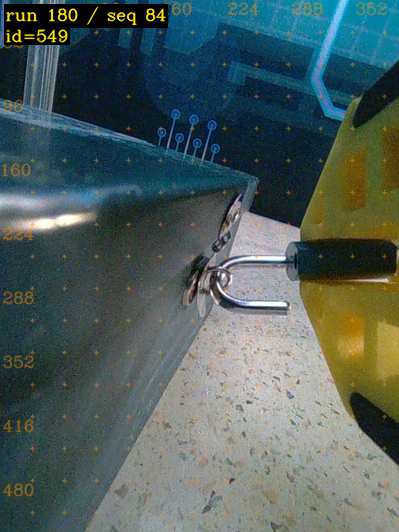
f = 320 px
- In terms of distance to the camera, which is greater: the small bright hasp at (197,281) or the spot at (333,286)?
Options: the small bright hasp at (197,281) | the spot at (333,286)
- the small bright hasp at (197,281)
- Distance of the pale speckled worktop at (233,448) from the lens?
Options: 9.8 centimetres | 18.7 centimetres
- 9.8 centimetres
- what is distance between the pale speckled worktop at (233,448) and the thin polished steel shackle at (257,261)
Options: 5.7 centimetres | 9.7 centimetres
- 5.7 centimetres
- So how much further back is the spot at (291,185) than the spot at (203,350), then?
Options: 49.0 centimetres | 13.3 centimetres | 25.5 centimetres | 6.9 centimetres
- 49.0 centimetres
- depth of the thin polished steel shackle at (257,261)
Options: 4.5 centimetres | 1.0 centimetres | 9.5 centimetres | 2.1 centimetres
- 9.5 centimetres
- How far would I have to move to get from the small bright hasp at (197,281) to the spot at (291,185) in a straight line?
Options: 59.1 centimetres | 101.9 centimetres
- 59.1 centimetres
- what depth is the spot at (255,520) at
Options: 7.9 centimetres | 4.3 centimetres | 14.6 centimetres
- 7.9 centimetres
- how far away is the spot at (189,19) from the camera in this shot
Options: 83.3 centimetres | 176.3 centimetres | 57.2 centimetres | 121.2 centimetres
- 57.2 centimetres
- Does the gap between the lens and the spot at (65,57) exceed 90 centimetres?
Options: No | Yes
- No
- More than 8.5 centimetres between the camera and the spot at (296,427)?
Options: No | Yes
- Yes
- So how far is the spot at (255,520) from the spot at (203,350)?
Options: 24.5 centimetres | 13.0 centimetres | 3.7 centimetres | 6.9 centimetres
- 6.9 centimetres
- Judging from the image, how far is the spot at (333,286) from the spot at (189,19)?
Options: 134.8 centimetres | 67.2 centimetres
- 67.2 centimetres
